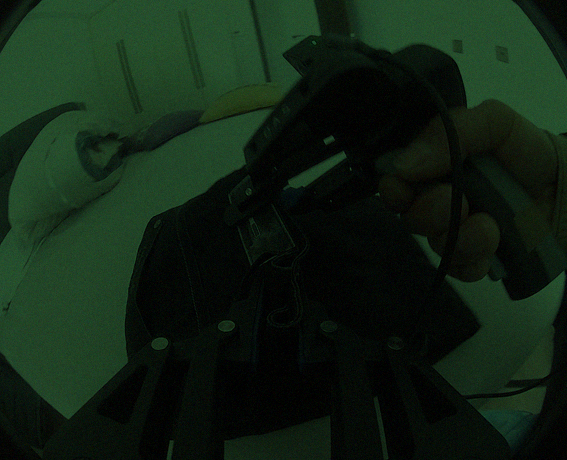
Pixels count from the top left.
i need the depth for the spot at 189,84 ~1.855 m.
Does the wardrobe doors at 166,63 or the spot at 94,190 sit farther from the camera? The wardrobe doors at 166,63.
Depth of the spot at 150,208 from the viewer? ~0.400 m.
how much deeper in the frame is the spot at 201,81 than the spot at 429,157 ~1.806 m.
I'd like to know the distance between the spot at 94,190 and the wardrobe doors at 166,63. ~2.076 m.
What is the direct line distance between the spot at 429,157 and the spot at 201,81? ~2.593 m.
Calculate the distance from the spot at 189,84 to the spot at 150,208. ~2.262 m.
